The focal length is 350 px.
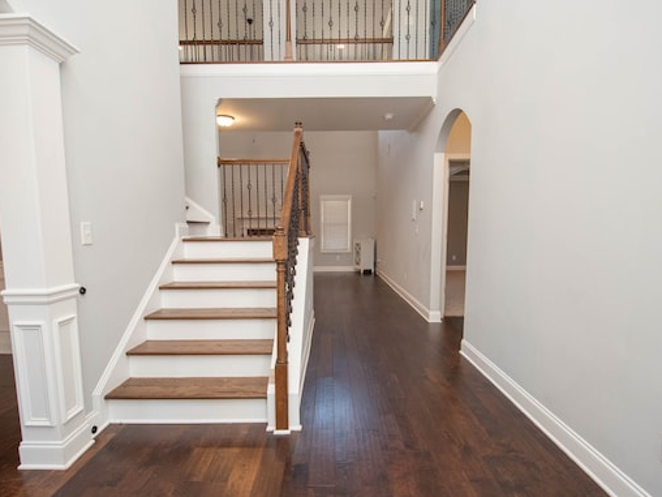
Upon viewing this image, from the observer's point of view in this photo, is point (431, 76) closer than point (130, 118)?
No

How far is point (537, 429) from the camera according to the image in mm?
2030

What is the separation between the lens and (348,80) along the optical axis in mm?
4194

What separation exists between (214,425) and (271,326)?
716mm

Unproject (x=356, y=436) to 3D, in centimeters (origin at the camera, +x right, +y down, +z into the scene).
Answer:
(14, 105, 196)

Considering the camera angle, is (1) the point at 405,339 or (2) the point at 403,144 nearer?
(1) the point at 405,339

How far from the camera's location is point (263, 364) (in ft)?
7.58

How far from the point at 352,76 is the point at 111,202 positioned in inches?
122

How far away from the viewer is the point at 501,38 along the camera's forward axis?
8.36 feet

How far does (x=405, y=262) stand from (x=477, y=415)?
3.41 m

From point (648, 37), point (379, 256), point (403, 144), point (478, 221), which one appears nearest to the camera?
point (648, 37)

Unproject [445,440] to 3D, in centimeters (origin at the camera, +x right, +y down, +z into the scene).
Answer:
(63, 106, 193)

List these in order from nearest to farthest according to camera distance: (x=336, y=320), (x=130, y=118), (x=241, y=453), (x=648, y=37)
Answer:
(x=648, y=37), (x=241, y=453), (x=130, y=118), (x=336, y=320)

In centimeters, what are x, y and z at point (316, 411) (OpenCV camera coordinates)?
(-10, 104, 222)

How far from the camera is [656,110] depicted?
136 centimetres

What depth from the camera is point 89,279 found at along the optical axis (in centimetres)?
196

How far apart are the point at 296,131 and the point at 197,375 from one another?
1.97m

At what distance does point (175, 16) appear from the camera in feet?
10.5

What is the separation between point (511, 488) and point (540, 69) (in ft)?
7.22

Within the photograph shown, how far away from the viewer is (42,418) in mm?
1689

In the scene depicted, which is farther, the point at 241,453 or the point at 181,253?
the point at 181,253

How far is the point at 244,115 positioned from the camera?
16.5ft

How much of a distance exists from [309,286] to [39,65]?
7.84 ft
